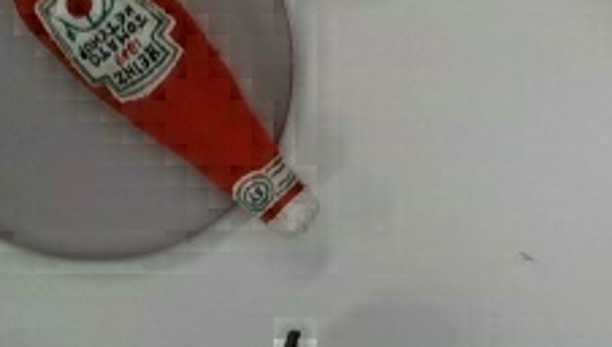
Distance of the spot at (228, 269) from the lens?

19.4 inches.

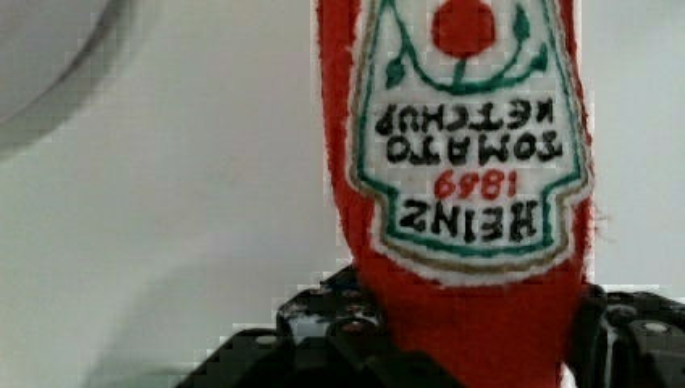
Distance of the spot at (601, 351) from the lens?

4.9 inches.

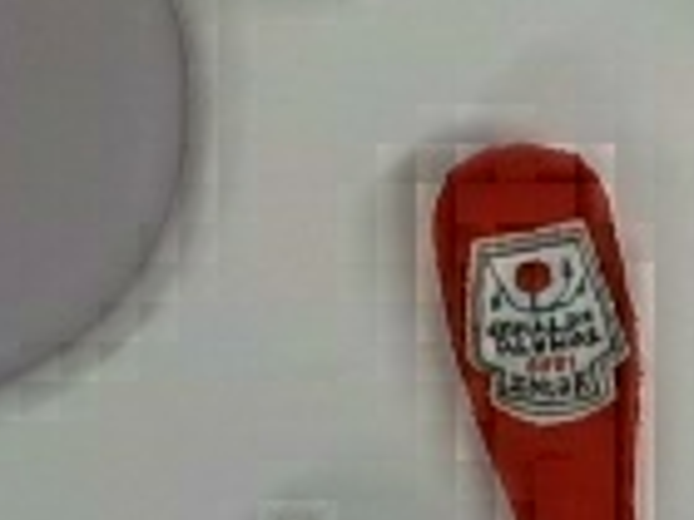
Distance of the spot at (438, 165) from the lens?

23.3 inches.

